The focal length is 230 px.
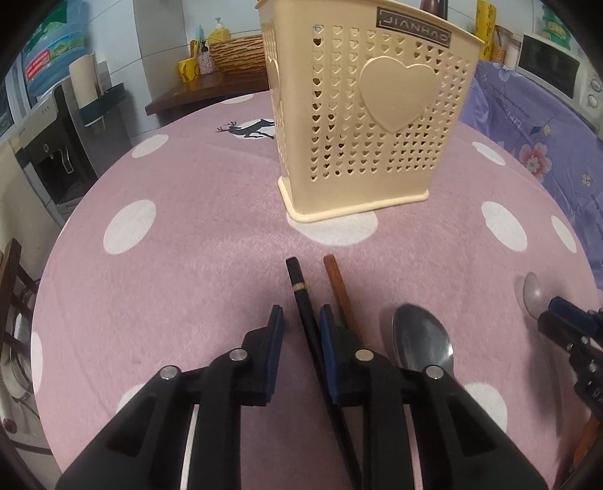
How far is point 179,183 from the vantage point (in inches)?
8.27

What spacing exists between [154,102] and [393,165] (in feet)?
2.622

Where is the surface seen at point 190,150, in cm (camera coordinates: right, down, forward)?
(-14.3, -13.1, 25.2)

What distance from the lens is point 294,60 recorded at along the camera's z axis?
7.8 cm

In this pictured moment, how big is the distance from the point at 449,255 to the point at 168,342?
20.5cm

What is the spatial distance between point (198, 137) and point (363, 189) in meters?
0.251

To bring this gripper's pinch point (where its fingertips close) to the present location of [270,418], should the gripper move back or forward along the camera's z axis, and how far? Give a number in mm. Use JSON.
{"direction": "back", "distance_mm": 35}

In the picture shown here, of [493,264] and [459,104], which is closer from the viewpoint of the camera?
[459,104]

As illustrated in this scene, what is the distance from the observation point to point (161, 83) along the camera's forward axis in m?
0.559

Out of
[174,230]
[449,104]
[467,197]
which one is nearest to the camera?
[449,104]

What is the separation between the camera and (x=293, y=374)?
0.361 ft

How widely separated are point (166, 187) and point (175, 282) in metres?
0.124

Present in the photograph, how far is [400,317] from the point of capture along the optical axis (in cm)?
11.2

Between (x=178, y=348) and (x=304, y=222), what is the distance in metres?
0.123

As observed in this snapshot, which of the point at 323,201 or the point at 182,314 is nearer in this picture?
the point at 182,314

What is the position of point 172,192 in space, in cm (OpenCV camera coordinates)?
(-13.2, -6.1, 20.2)

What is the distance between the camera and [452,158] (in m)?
0.240

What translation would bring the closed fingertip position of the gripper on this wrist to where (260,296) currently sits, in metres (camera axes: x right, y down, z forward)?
(-0.025, -0.009, 0.007)

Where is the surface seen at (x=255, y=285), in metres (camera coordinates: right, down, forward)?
(-0.029, 0.020, 0.142)

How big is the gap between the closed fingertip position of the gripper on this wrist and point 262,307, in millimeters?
23

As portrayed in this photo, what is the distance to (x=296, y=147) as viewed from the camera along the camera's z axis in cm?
12.3

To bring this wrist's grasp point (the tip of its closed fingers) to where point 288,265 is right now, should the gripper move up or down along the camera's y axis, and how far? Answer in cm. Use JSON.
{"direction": "up", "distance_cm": 2.7}

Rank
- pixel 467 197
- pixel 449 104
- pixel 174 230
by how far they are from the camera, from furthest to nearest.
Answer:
pixel 467 197
pixel 174 230
pixel 449 104

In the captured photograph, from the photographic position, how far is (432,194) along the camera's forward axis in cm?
19.3

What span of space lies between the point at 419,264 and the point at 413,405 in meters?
0.105

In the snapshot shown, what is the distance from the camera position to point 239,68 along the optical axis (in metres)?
0.523
